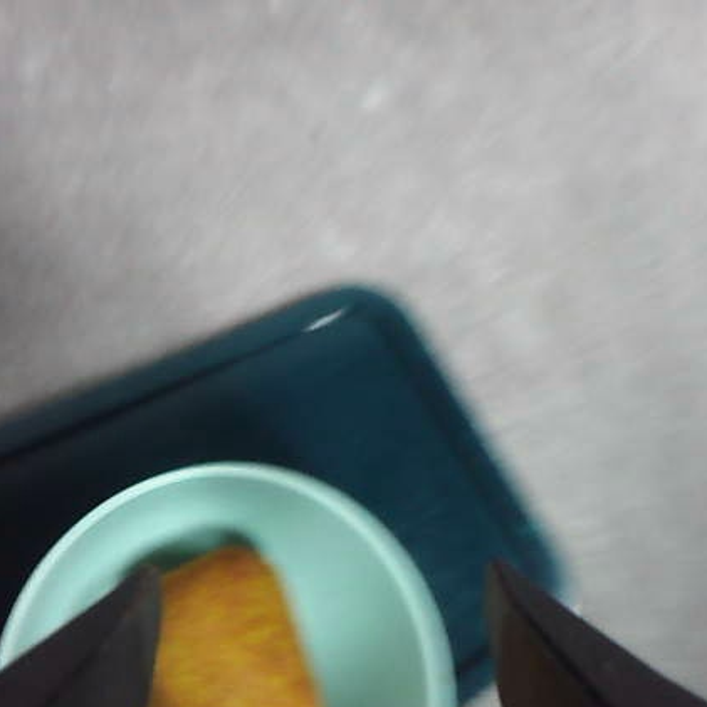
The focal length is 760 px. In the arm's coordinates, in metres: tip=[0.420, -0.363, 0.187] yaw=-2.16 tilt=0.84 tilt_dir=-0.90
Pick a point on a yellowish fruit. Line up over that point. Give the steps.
Yellowish fruit: at (230, 672)
Spot straight below the gripper: (206, 661)
Offset right in the image ≈ 0.008 m
Offset up in the image ≈ -0.003 m
Image right, in the arm's axes = (cos(yaw), sin(yaw)) = (cos(-2.16), sin(-2.16)) = (-0.556, -0.831)
Image up, in the arm's axes = (-sin(yaw), cos(yaw)) = (0.831, -0.556)
Move = offset right × image right + offset up × image up = 0.008 × (-0.556, -0.831) + (-0.003) × (0.831, -0.556) = (-0.007, -0.005) m
Goal = tip + move = (0.420, -0.363) + (-0.007, -0.005) = (0.413, -0.368) m
Length of the move = √((-0.007)² + (-0.005)²) = 0.009 m
Lined up already (within 0.02 m)? 0.009 < 0.02, so yes
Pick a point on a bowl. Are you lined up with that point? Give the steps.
Bowl: at (403, 593)
Spot straight below the gripper: (206, 661)
Offset right in the image ≈ 0.057 m
Offset up in the image ≈ 0.020 m
Image right, in the arm's axes = (cos(yaw), sin(yaw)) = (cos(-2.16), sin(-2.16)) = (-0.556, -0.831)
Image up, in the arm's axes = (-sin(yaw), cos(yaw)) = (0.831, -0.556)
Move = offset right × image right + offset up × image up = 0.057 × (-0.556, -0.831) + 0.020 × (0.831, -0.556) = (-0.015, -0.058) m
Goal = tip + move = (0.420, -0.363) + (-0.015, -0.058) = (0.405, -0.421) m
Length of the move = √((-0.015)² + (-0.058)²) = 0.060 m
Lined up (within 0.02 m)? 0.060 ≥ 0.02, so no
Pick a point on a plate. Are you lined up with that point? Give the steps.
Plate: at (413, 403)
Spot straight below the gripper: (206, 661)
Offset right in the image ≈ 0.086 m
Offset up in the image ≈ 0.107 m
Image right, in the arm's axes = (cos(yaw), sin(yaw)) = (cos(-2.16), sin(-2.16)) = (-0.556, -0.831)
Image up, in the arm's axes = (-sin(yaw), cos(yaw)) = (0.831, -0.556)
Move = offset right × image right + offset up × image up = 0.086 × (-0.556, -0.831) + 0.107 × (0.831, -0.556) = (0.041, -0.131) m
Goal = tip + move = (0.420, -0.363) + (0.041, -0.131) = (0.461, -0.494) m
Length of the move = √(0.041² + (-0.131)²) = 0.137 m
Lined up (within 0.02 m)? 0.137 ≥ 0.02, so no
